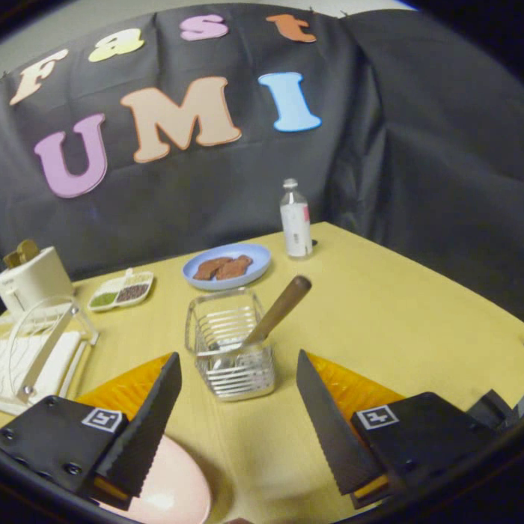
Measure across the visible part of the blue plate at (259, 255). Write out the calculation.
True size: about 20.2 cm
Opposite edges: (184, 276), (270, 257)
Size in the image = sqrt((270 - 184)^2 + (276 - 257)^2) = 88 px
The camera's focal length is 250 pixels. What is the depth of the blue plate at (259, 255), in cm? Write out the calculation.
Depth = focal length * true size / size in the image = 250 * 20.2 / 88 = 57.4 cm
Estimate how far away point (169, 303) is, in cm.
47.1
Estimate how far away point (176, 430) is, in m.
0.20
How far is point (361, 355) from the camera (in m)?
0.26
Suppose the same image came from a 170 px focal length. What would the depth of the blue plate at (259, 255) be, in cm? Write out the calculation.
Depth = focal length * true size / size in the image = 170 * 20.2 / 88 = 39.0 cm
